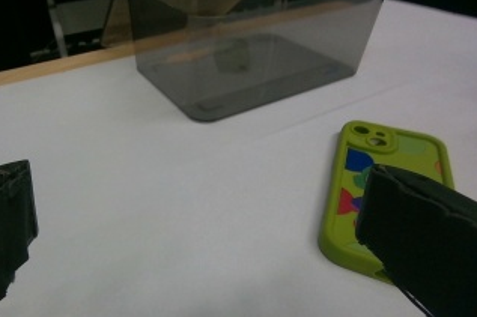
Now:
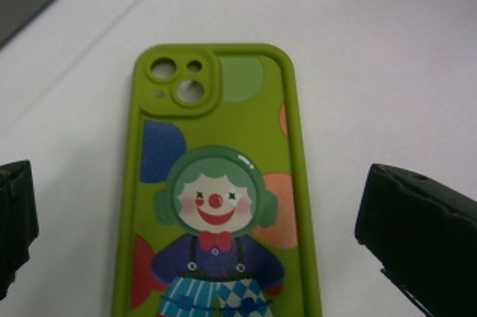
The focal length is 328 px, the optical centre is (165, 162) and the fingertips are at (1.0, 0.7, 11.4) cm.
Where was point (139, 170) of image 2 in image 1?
[344, 164]
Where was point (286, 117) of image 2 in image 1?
[440, 167]
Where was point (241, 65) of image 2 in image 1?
[410, 140]
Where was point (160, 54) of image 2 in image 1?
[360, 124]
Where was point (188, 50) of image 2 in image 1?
[378, 126]
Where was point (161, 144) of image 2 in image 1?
[358, 158]
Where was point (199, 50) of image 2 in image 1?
[384, 128]
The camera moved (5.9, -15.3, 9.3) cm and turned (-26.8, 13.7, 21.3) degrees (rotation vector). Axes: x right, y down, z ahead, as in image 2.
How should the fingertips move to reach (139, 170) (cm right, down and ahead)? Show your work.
In image 1: (344, 164)
Lens distortion: small
With the camera's turn undone = (344, 164) rotated by (26.8, -13.7, -21.3) degrees = (231, -49)
Disparity in y = -49 - 170 = -219 px
Pixels from centre = -49 - 162 = -211 px
Depth = (focal length × move down - pixels from centre × move ahead) / disparity = (328 × (-15.3) - (-211) × 9.3) / (-219) = (-5018.4 - (-1962.3)) / (-219) = -3056.1 / (-219) = 14.0 cm
Right of the camera = (x - centre x) × depth / focal length = (139 - 165) × 14.0 / 328 = -1.1 cm
Down from the camera = (y - centre y) × depth / focal length = (170 - 162) × 14.0 / 328 = 0.3 cm
From the fingertips = (right, down, depth) - fingertips = (-1.1, 0.3, 14.0) - (1.0, 0.7, 11.4) = (-2.1, -0.4, 2.6) cm
Between the fingers? no
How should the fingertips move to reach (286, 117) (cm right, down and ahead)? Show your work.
In image 1: (440, 167)
Lens distortion: small
With the camera's turn undone = (440, 167) rotated by (26.8, -13.7, -21.3) degrees = (316, -75)
Disparity in y = -75 - 117 = -192 px
Pixels from centre = -75 - 162 = -237 px
Depth = (focal length × move down - pixels from centre × move ahead) / disparity = (328 × (-15.3) - (-237) × 9.3) / (-192) = (-5018.4 - (-2204.1)) / (-192) = -2814.3 / (-192) = 14.7 cm
Right of the camera = (x - centre x) × depth / focal length = (286 - 165) × 14.7 / 328 = 5.4 cm
Down from the camera = (y - centre y) × depth / focal length = (117 - 162) × 14.7 / 328 = -2.0 cm
From the fingertips = (right, down, depth) - fingertips = (5.4, -2.0, 14.7) - (1.0, 0.7, 11.4) = (4.4, -2.7, 3.3) cm
Between the fingers? no
